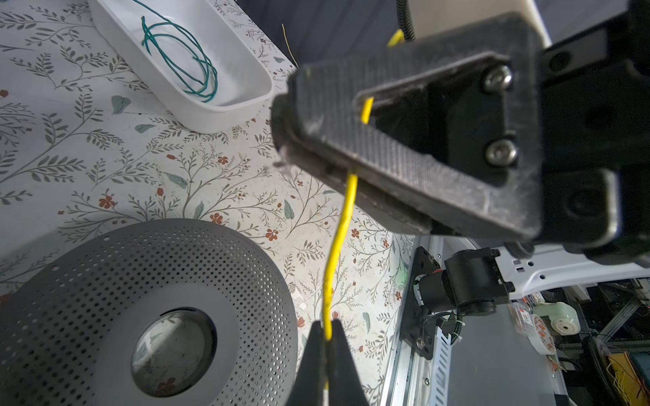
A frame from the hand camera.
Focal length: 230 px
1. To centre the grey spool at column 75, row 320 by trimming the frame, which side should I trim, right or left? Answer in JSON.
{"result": "right"}
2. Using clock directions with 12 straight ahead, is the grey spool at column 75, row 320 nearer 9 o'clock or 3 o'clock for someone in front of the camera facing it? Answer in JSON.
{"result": "3 o'clock"}
